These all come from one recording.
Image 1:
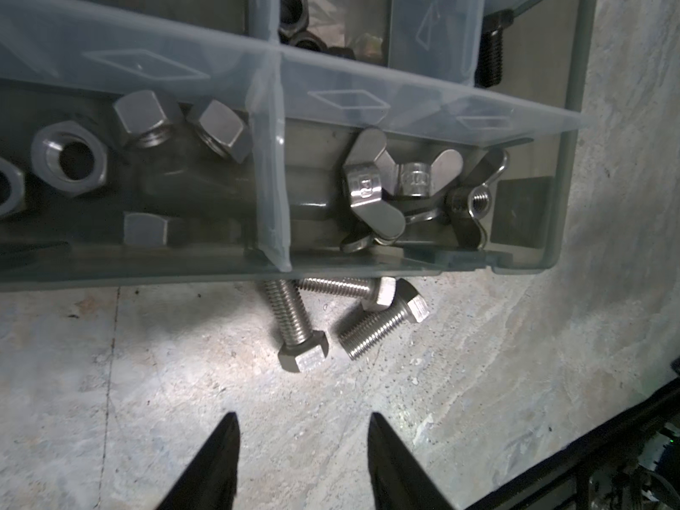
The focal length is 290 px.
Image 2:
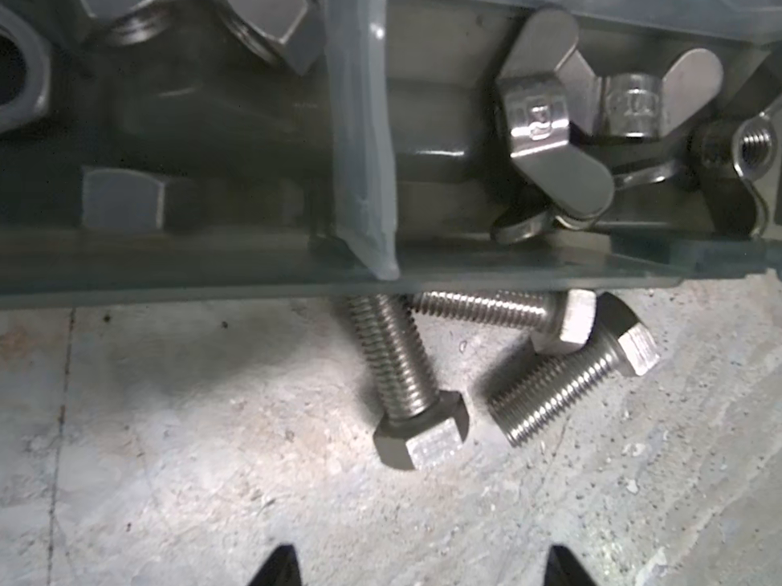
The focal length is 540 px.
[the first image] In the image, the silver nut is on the left.
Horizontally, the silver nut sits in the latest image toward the left.
